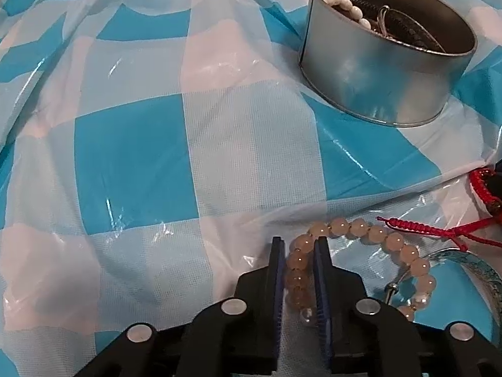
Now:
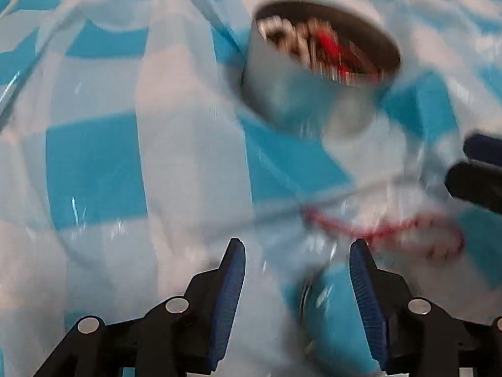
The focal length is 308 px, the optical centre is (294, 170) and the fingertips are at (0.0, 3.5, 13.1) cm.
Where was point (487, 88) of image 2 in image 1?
out of view
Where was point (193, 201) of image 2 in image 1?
[254, 195]
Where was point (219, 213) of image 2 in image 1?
[286, 208]
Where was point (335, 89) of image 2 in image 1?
[412, 63]
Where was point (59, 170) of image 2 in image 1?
[91, 165]
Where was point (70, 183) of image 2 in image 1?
[104, 178]
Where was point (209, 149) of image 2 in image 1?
[271, 134]
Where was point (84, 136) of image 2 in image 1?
[121, 124]
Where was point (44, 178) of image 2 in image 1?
[73, 174]
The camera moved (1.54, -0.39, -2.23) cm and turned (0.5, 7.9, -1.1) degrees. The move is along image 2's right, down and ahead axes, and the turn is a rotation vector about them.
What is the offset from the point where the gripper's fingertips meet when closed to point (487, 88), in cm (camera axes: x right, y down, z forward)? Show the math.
Match in image 1: out of view, so can't triangulate
Depth ≈ 22.3 cm
Right of the camera ≈ 16.8 cm
Down from the camera ≈ -7.1 cm
Offset = (right, down, depth) - fingertips = (16.8, -7.1, 22.3) - (0.0, 3.5, 13.1) = (16.8, -10.6, 9.2) cm
Between the fingers? no
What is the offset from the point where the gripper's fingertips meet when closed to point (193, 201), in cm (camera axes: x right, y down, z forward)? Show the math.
Match in image 1: (254, 195)
Lens distortion: too large to triangulate
Depth ≈ 14.4 cm
Right of the camera ≈ -4.9 cm
Down from the camera ≈ 1.5 cm
Offset = (right, down, depth) - fingertips = (-4.9, 1.5, 14.4) - (0.0, 3.5, 13.1) = (-4.9, -2.0, 1.3) cm
Between the fingers? no
